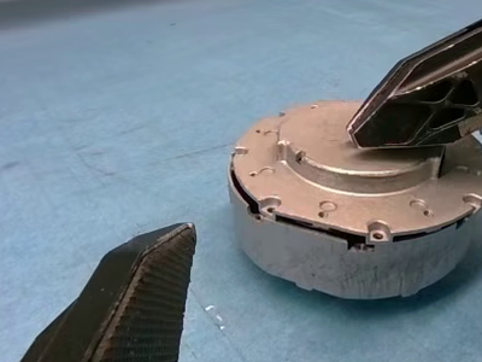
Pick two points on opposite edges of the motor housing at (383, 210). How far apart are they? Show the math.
Actual span ≈ 8.7 cm
Opposite edges: (229, 164), (471, 237)
Apparent span = √((471 − 229)² + (237 − 164)²) = 253 px
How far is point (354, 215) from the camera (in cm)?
14.8
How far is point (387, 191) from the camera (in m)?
0.15
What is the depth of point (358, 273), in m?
0.15
